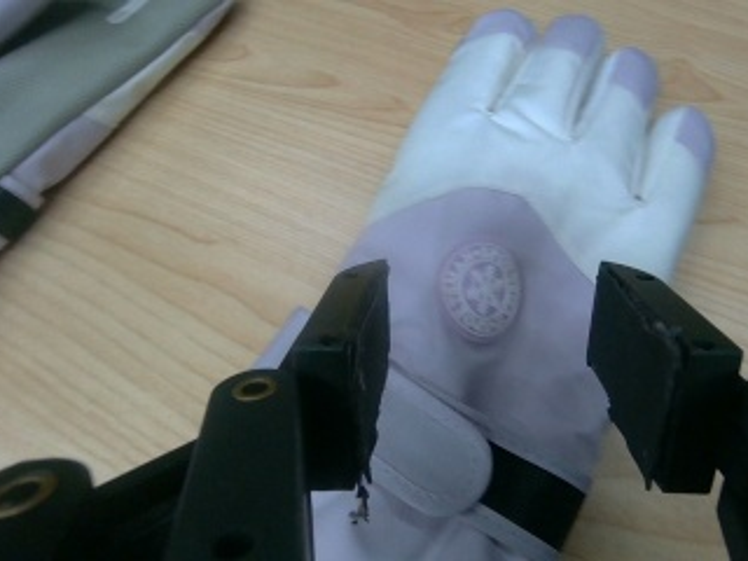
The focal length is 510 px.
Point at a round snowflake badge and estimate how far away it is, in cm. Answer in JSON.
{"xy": [480, 288], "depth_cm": 13.8}
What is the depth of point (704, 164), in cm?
17.6
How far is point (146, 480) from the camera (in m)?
0.062
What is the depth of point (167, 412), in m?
0.175
